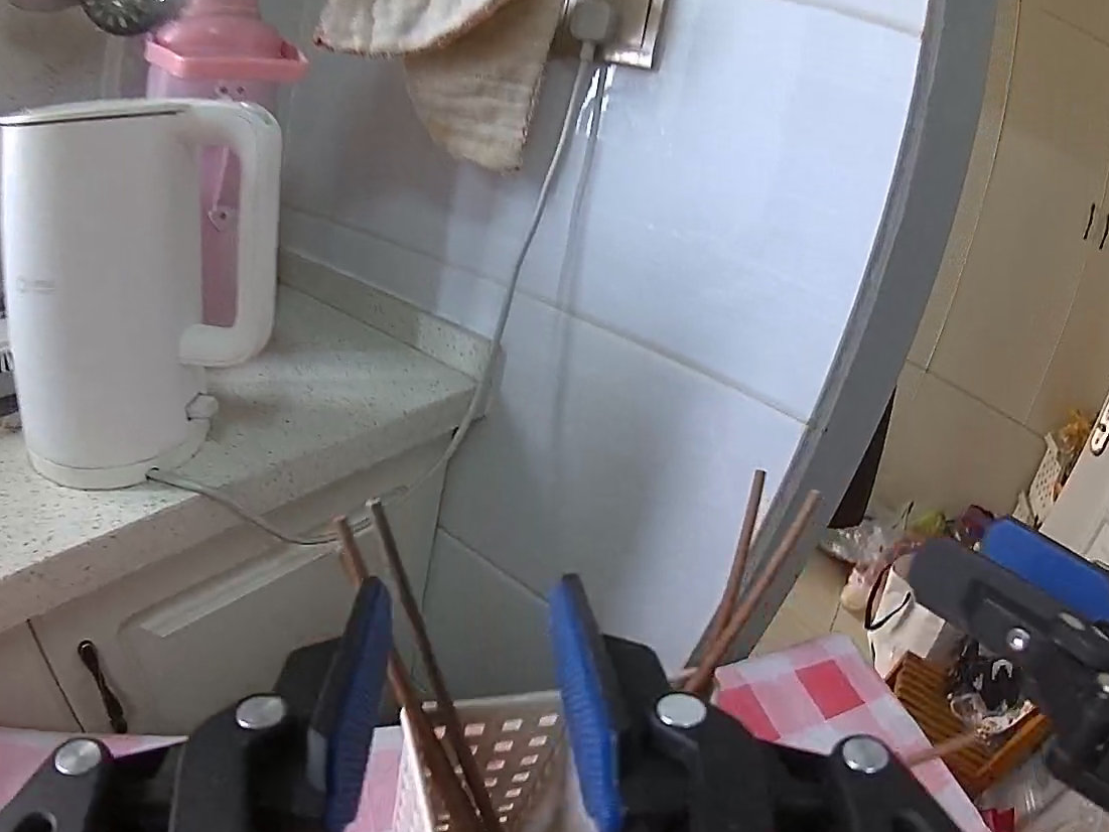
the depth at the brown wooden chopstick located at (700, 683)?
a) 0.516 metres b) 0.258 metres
b
